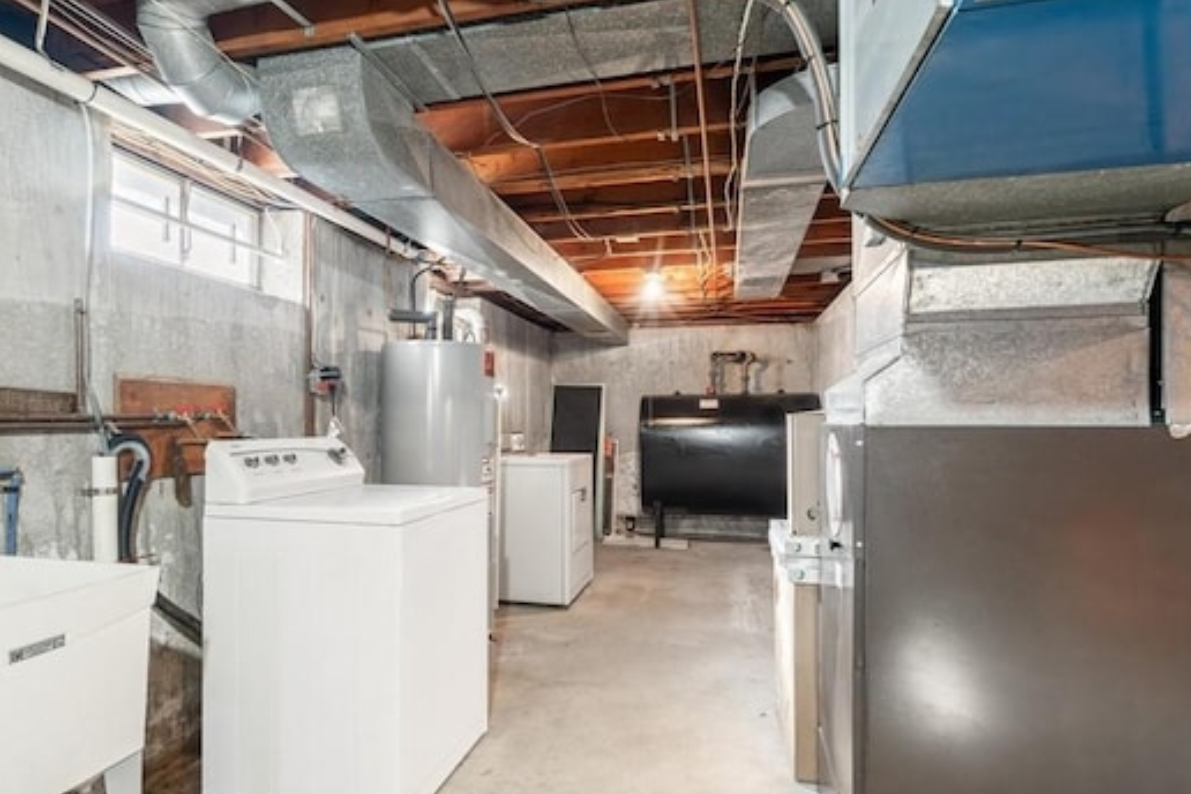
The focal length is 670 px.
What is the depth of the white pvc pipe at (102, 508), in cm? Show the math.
Opposite edges: (103, 454), (103, 562)
Real size ≈ 31.5 cm
Size in pixels = 562 - 454 = 108 px
Distance = focal length * real size / size in pixels = 670 * 31.5 / 108 = 195.4 cm
